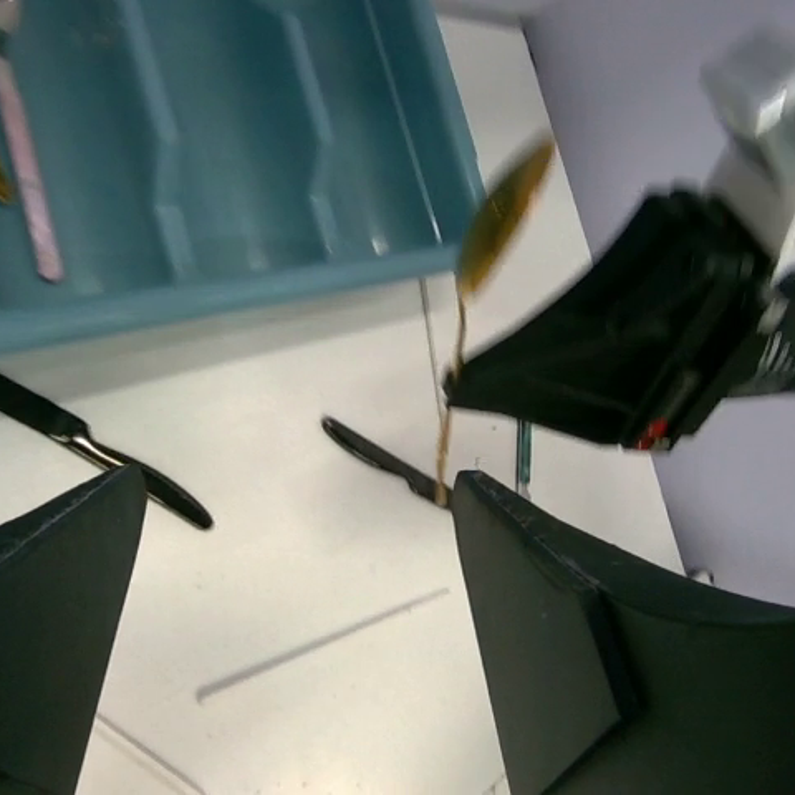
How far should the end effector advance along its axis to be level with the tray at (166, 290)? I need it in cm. About 18 cm.
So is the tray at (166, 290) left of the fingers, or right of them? Left.
